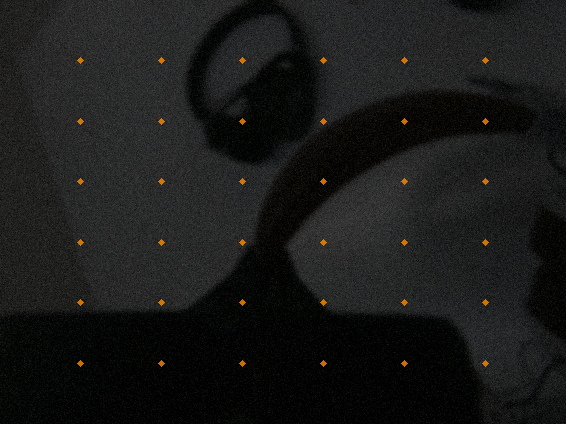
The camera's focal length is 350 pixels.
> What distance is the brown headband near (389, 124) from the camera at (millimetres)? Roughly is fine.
106 mm
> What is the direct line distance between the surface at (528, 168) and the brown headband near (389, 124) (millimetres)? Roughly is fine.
235 mm
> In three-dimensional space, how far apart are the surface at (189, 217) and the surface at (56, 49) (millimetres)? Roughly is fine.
381 mm
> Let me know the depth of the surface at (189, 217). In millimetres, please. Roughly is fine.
444 mm
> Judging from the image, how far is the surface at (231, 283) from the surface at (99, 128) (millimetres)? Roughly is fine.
514 mm
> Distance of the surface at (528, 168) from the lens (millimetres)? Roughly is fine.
274 mm
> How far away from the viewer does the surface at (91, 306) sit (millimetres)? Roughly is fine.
547 mm
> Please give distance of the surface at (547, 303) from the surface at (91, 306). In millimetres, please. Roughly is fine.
586 mm
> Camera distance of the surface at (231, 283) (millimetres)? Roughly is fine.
98 mm
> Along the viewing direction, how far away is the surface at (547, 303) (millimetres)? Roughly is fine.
158 mm
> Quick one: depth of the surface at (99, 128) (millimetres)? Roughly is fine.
516 mm
